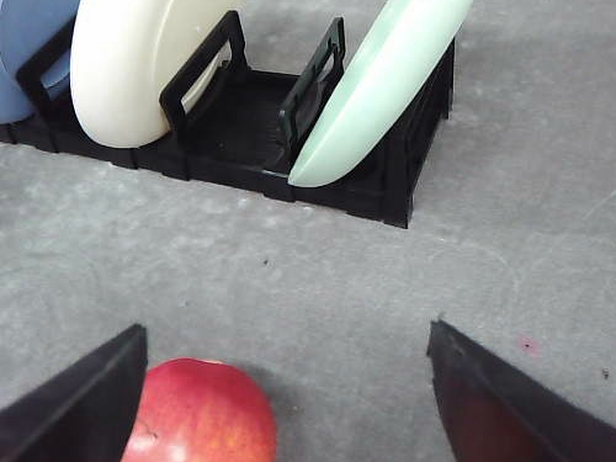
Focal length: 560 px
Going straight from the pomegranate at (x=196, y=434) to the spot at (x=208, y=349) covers 10.3 cm.
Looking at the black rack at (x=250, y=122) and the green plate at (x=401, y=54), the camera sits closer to the green plate.
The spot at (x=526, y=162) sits 38.5 cm from the camera.
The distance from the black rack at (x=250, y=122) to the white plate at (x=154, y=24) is 13.0 cm.
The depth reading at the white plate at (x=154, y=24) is 33.4 cm.
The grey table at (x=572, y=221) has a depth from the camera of 35.1 cm.
